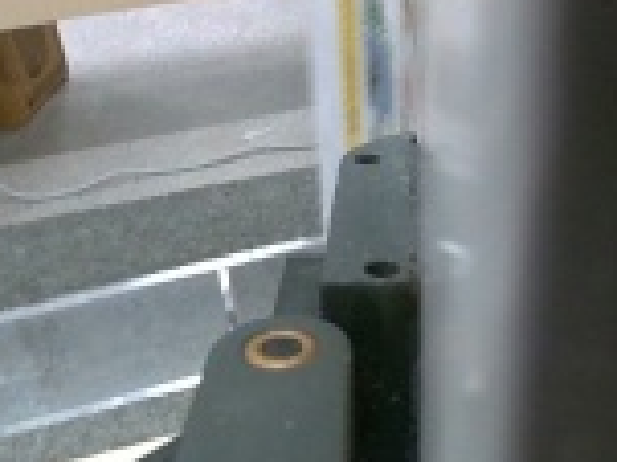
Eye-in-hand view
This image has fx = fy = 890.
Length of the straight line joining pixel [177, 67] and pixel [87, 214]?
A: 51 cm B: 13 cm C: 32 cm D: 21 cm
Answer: A
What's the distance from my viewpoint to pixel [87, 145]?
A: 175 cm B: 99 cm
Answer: A
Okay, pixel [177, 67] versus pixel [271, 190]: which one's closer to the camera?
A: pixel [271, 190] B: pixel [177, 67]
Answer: A
